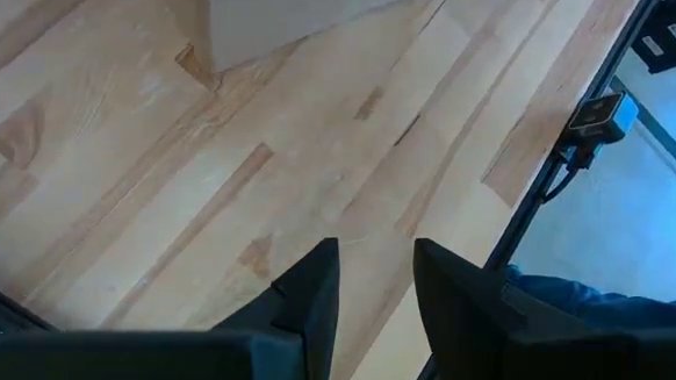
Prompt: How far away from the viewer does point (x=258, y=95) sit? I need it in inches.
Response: 12.0 inches.

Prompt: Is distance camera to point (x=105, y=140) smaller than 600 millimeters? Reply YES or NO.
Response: YES.

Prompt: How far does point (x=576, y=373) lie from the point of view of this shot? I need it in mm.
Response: 42 millimeters.

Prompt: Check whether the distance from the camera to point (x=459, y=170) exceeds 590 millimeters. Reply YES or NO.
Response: NO.

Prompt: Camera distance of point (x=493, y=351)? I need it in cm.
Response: 6.1 centimeters.

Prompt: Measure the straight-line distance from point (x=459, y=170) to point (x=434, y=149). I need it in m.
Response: 0.032 meters.

